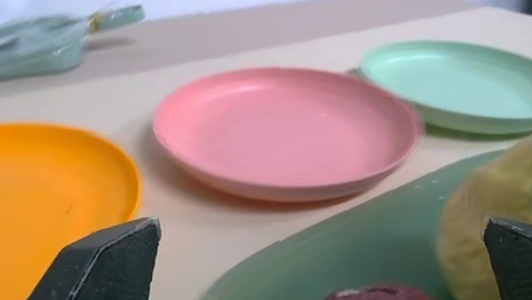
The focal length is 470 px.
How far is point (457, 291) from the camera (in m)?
0.20
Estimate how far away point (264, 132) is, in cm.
35.5
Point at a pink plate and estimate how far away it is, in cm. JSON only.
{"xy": [287, 129], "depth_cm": 36.2}
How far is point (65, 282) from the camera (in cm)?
6.7
